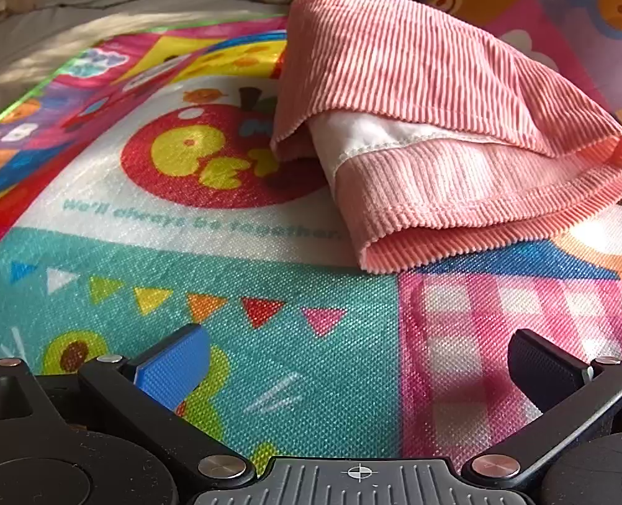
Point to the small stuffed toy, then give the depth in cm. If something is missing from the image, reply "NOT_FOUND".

NOT_FOUND

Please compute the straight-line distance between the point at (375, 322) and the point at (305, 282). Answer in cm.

It's about 3.4 centimeters.

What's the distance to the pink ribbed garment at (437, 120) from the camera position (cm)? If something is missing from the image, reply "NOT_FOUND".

About 21.6 centimeters.

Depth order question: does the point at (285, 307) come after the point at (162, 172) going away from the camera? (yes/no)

no

